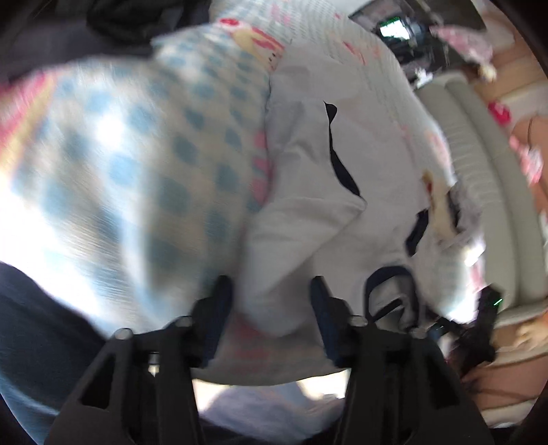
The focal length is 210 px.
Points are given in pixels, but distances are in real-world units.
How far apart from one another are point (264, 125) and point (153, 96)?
10.5cm

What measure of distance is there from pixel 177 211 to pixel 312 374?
0.504ft

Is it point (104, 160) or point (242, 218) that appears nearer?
point (104, 160)

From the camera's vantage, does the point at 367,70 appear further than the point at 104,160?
Yes

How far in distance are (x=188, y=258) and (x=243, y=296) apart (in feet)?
0.127

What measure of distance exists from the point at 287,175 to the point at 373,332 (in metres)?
0.120

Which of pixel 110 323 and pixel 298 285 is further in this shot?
pixel 298 285

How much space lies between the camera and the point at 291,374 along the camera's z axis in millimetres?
131

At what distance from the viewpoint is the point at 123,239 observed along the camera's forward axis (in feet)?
0.288

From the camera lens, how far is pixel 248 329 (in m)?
0.124

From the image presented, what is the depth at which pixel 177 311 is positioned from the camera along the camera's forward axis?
100mm

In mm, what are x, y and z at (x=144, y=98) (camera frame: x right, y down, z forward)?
(-77, -81, 97)

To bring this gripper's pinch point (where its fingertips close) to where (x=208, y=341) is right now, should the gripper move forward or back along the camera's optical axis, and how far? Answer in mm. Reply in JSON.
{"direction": "back", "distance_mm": 59}

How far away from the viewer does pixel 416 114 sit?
1.938ft

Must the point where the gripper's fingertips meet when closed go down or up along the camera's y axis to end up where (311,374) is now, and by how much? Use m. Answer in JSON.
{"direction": "down", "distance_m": 0.081}

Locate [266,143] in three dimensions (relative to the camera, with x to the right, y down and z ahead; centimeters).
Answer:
(-0.1, -7.3, 17.2)

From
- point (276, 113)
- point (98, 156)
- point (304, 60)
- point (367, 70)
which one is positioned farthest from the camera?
point (367, 70)

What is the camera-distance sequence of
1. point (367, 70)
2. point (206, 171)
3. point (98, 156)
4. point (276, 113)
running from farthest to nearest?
point (367, 70) > point (276, 113) > point (206, 171) > point (98, 156)

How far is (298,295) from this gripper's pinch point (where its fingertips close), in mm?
22

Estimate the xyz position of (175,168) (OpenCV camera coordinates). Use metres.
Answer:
(-0.050, -0.032, 0.105)

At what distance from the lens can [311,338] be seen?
0.143 metres

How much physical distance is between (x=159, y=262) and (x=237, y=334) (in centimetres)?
6.5

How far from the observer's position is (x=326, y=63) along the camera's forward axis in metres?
0.314

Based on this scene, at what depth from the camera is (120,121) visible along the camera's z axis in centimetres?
8.5

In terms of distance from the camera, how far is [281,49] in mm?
238

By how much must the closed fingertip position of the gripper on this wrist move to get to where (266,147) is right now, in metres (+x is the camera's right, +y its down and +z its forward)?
(-0.001, -0.103, 0.040)

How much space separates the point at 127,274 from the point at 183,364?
0.059 meters
